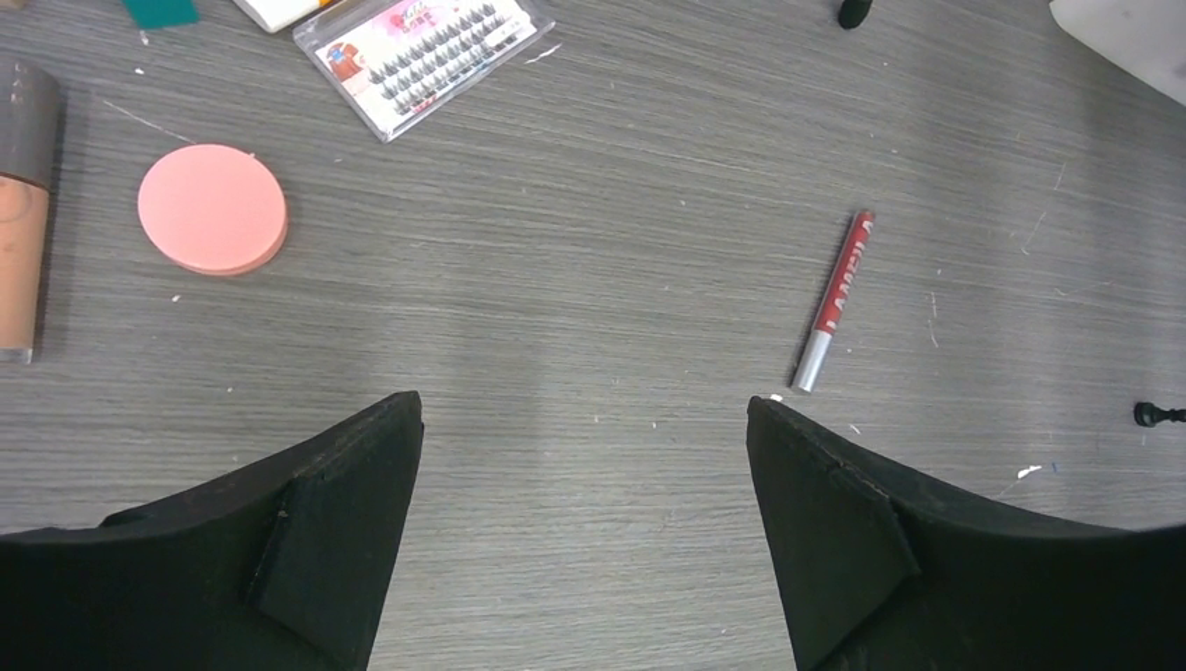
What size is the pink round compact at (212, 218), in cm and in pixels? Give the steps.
Physical size ≈ 5.5 cm
Edges: (212, 146), (212, 274)
Size in the image = 274 − 146 = 128 px
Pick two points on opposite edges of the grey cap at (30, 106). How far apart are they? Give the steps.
Physical size ≈ 4.5 cm
Edges: (30, 63), (30, 181)
Size in the image = 181 − 63 = 118 px
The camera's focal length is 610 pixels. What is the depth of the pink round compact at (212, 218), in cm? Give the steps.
Depth = focal length × physical size ÷ size in the image = 610 × 5.5 ÷ 128 = 26.2 cm
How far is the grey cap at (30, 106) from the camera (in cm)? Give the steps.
Depth = focal length × physical size ÷ size in the image = 610 × 4.5 ÷ 118 = 23.3 cm
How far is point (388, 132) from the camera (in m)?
0.296
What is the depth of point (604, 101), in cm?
34.3
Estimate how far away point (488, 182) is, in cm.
31.5
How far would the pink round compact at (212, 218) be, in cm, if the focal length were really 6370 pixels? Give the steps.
Depth = focal length × physical size ÷ size in the image = 6370 × 5.5 ÷ 128 = 273.7 cm
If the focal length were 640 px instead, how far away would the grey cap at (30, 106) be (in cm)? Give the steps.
Depth = focal length × physical size ÷ size in the image = 640 × 4.5 ÷ 118 = 24.4 cm
